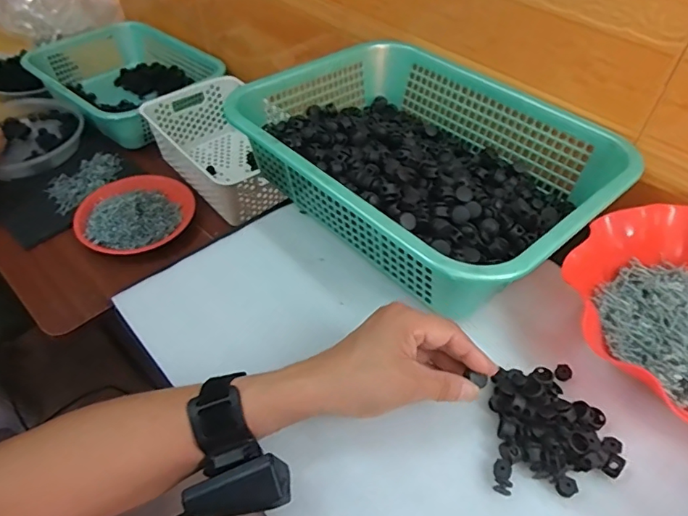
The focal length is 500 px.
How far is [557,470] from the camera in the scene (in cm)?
37.4

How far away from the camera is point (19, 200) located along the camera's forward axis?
36.16 inches

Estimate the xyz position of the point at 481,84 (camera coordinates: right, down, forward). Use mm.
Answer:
(174, -220, 633)

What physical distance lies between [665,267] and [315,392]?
0.377 meters

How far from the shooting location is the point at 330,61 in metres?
0.665

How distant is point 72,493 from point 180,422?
77mm

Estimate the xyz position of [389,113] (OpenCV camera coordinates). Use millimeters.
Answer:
(64, -204, 705)

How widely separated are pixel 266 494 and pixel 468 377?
171mm

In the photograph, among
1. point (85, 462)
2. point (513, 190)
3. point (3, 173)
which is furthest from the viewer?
point (3, 173)

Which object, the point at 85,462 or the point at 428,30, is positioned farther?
the point at 428,30

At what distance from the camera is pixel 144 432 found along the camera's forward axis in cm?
34.2

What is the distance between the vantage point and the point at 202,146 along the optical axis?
1.057 metres

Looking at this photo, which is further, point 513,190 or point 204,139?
point 204,139

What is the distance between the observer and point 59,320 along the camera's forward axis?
30.48 inches

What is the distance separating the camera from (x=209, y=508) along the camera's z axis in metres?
0.344

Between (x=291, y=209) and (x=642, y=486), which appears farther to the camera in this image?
(x=291, y=209)

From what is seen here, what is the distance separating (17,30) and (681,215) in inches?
69.03

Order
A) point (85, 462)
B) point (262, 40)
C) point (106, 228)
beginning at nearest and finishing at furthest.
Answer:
1. point (85, 462)
2. point (106, 228)
3. point (262, 40)

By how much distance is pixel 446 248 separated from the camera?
430 millimetres

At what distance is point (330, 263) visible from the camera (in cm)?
53.7

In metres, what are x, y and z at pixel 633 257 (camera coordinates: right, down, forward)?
(0.289, 0.000, 0.501)

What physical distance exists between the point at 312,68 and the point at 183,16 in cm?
98.6

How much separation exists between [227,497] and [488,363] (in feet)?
0.691
